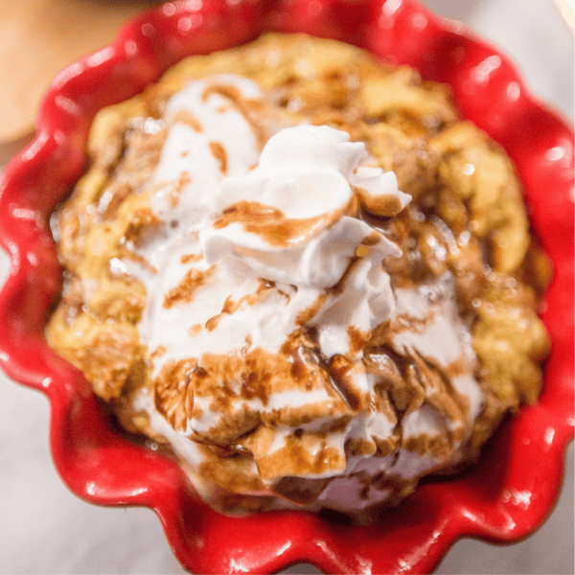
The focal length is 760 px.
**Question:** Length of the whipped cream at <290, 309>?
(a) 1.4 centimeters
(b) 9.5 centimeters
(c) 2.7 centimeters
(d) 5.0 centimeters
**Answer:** b

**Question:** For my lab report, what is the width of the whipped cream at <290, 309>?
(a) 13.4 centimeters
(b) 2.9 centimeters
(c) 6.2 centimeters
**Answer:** c

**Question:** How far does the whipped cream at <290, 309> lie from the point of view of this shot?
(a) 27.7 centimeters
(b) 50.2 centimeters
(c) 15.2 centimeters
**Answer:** c

